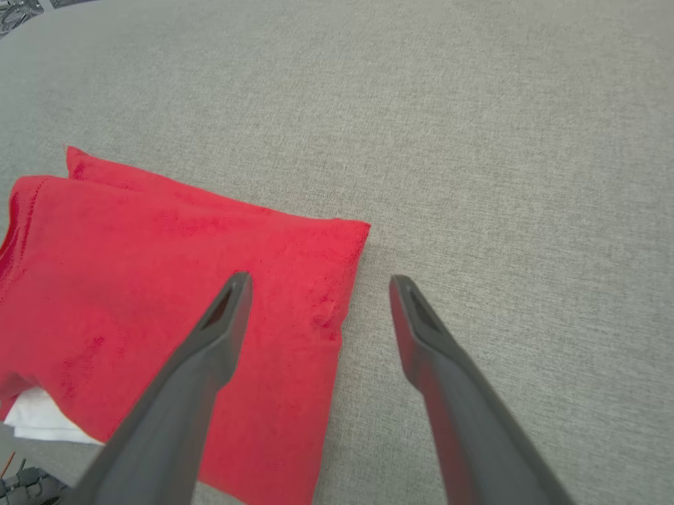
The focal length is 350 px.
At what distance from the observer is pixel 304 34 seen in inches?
12.08

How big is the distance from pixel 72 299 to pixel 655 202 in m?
0.329

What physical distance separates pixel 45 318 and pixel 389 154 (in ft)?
0.751

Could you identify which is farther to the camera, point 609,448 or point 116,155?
point 116,155

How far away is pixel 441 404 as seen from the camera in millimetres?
72

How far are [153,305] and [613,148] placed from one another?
0.281 metres

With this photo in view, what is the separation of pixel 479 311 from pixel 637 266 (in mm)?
84

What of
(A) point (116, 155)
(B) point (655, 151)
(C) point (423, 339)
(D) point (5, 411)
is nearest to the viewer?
(C) point (423, 339)

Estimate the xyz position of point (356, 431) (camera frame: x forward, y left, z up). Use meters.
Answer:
(0.174, -0.010, -0.090)

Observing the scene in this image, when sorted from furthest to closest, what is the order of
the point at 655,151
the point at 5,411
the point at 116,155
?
1. the point at 116,155
2. the point at 655,151
3. the point at 5,411

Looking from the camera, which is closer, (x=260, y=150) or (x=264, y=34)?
(x=260, y=150)

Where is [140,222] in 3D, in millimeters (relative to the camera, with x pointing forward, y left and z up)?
(192, 115, 17)

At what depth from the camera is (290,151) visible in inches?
9.54

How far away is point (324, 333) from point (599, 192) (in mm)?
175

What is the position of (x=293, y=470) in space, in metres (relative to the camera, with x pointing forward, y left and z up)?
(0.156, 0.020, -0.100)

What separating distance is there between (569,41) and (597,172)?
0.412ft

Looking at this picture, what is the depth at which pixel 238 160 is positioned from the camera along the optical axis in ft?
0.807

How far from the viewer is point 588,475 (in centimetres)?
15.6

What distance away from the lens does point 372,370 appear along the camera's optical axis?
183 millimetres

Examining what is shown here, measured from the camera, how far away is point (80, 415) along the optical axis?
163 millimetres

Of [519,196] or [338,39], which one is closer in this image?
[519,196]

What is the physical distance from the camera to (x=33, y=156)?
0.292 metres

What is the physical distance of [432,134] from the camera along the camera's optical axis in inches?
9.20
